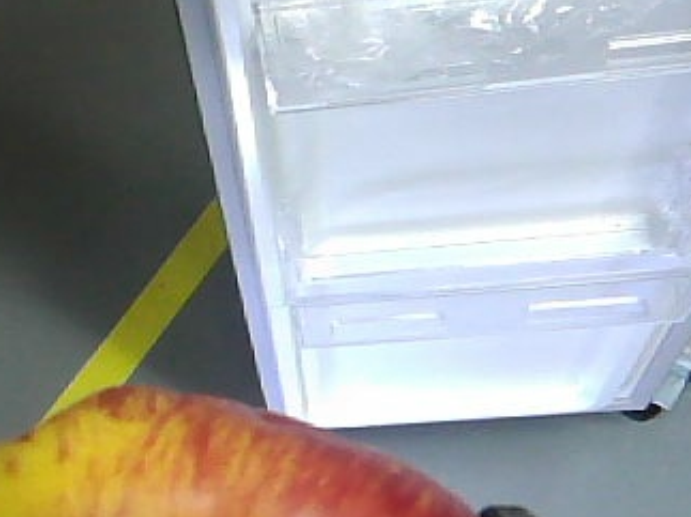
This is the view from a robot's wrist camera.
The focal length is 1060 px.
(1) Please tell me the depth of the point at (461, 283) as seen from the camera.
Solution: Approx. 759mm.
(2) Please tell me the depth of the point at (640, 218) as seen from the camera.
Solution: Approx. 789mm.
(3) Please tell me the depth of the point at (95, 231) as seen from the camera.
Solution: Approx. 1318mm.
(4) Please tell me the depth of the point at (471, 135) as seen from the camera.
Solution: Approx. 698mm.
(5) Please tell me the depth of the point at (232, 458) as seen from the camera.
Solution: Approx. 100mm.
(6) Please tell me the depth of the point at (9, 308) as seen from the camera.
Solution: Approx. 1263mm.
